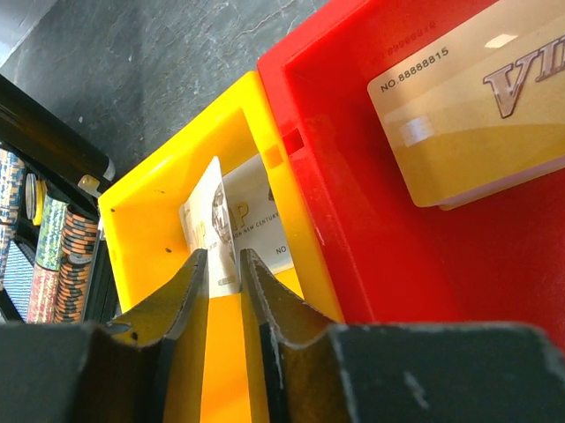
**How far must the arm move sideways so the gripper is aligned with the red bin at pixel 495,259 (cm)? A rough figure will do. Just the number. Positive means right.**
+11

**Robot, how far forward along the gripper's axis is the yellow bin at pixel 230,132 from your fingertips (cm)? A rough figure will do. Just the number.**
5

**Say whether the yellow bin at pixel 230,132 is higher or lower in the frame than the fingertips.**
higher

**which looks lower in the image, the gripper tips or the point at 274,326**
the point at 274,326

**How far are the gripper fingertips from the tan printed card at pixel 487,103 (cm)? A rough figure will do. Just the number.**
10

